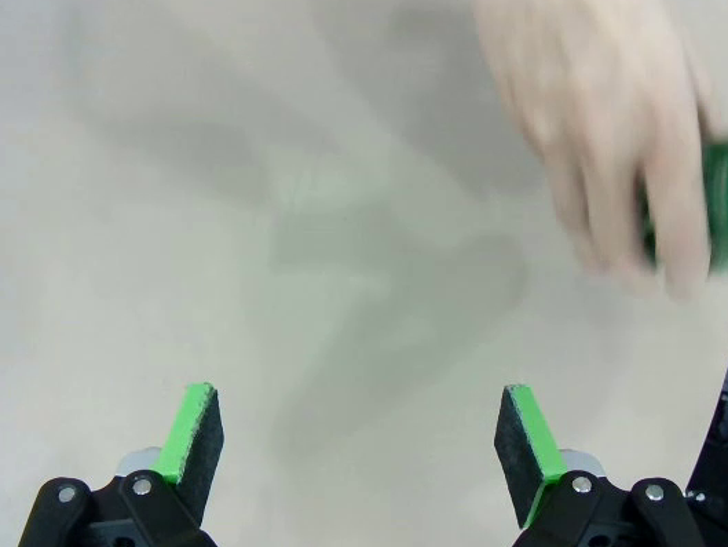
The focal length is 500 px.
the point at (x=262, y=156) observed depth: 25.8 cm.
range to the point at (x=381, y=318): 27.8 cm.
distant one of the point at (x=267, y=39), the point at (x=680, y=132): The point at (x=267, y=39).
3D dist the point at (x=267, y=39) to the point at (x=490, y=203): 15.9 cm.
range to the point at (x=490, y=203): 28.3 cm.
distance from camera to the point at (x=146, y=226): 25.1 cm.
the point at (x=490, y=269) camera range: 28.7 cm.
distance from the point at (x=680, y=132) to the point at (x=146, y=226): 25.0 cm.
